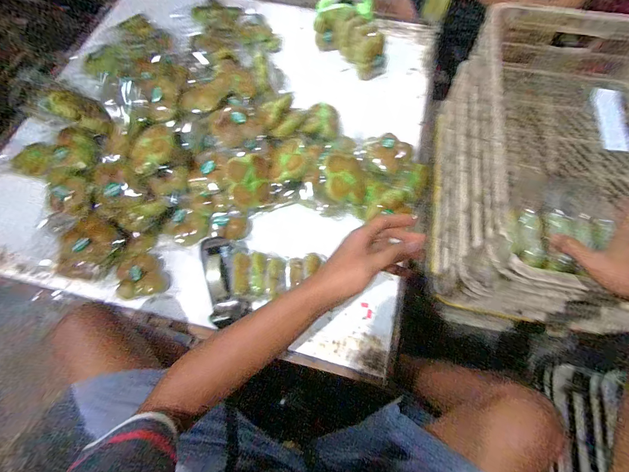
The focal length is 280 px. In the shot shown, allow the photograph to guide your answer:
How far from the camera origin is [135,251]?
706 millimetres

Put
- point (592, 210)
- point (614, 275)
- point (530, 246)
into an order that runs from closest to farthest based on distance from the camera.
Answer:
point (614, 275) → point (530, 246) → point (592, 210)

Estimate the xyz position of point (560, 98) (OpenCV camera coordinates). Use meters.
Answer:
(0.600, -0.334, 0.693)

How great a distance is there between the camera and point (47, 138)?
944 mm

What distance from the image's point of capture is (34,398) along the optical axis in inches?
32.11

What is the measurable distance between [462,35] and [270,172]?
86.7cm

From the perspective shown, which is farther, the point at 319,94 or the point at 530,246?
the point at 319,94

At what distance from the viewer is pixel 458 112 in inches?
26.73

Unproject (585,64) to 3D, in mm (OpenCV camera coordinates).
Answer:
(638, -404, 671)

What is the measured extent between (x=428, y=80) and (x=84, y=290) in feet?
3.834

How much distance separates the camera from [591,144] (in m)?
0.637

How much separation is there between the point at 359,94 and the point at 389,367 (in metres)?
0.852

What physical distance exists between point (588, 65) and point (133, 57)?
1.242 meters

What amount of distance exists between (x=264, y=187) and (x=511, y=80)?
26.98 inches

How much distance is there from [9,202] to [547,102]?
4.679ft

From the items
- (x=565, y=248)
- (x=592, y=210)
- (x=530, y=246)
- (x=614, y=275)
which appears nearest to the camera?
(x=614, y=275)

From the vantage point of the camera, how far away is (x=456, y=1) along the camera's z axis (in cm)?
99.8

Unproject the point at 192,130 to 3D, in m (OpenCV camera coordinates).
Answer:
(-0.327, -0.283, 0.763)

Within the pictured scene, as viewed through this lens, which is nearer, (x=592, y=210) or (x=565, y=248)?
(x=565, y=248)

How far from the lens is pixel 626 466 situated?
0.288m

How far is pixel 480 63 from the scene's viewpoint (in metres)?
0.612

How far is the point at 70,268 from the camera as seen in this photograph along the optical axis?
27.50 inches

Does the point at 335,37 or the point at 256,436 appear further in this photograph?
the point at 335,37
